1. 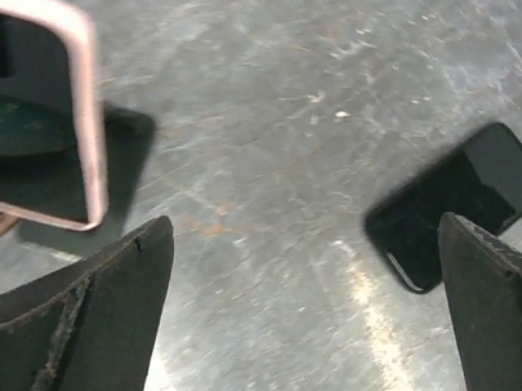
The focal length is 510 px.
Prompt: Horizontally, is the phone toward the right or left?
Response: Right

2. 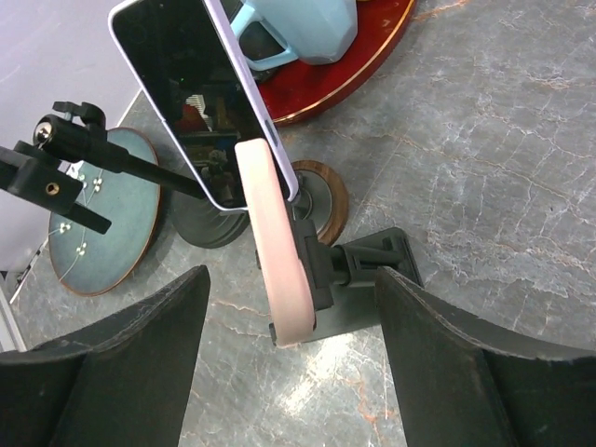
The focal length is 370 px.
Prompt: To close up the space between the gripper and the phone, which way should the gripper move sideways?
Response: Left

